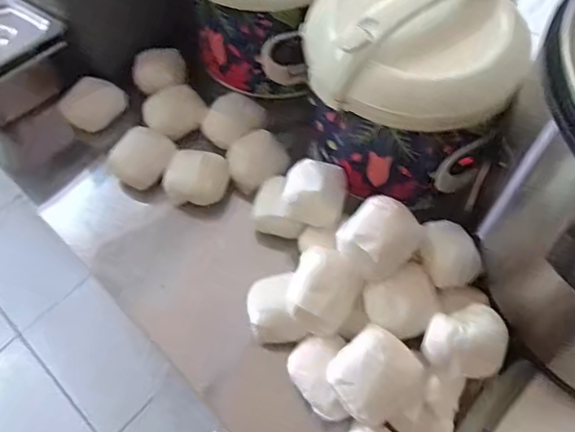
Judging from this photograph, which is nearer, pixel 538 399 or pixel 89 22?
pixel 538 399

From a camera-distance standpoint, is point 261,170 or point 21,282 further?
point 21,282

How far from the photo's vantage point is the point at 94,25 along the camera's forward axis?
733 millimetres

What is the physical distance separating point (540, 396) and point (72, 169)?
72.9 cm

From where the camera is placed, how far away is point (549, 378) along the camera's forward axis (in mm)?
568

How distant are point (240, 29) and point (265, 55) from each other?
5.0cm

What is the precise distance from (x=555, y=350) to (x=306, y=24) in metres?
0.435

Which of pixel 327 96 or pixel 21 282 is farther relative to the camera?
pixel 21 282

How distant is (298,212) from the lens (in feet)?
2.077

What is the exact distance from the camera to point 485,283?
586 millimetres

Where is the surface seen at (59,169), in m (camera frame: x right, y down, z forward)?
(-0.364, -0.079, 0.863)

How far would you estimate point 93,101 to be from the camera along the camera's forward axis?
802 millimetres

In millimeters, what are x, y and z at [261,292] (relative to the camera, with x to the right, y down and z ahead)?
(-29, 83, 618)

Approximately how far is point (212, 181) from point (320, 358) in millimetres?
255

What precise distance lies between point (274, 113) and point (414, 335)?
1.231 feet

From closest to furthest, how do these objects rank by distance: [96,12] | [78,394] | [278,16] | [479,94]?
[479,94] → [278,16] → [96,12] → [78,394]

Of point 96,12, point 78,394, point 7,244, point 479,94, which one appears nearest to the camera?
point 479,94

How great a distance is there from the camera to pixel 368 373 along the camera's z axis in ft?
1.677

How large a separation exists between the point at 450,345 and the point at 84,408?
122.0 centimetres

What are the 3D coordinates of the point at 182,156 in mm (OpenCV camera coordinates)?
(-135, -79, 688)

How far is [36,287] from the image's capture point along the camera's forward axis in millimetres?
1578

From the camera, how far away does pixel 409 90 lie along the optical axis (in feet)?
1.627

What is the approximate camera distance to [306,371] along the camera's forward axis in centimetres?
55.2
